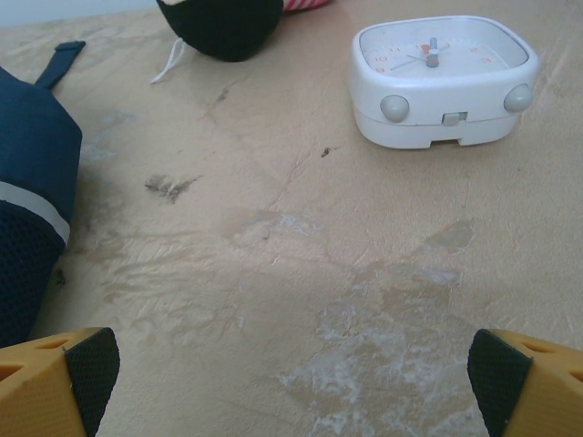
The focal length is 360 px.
Seen from the camera, the pink plush doll at (x=223, y=23) lies at a depth of 250 millimeters.
Before approaching the pink plush doll at (x=223, y=23), the arm must first move 51 millimeters left and 87 millimeters up.
The white rounded square clock box at (x=442, y=82) sits 143 millimeters from the gripper's fingertips.
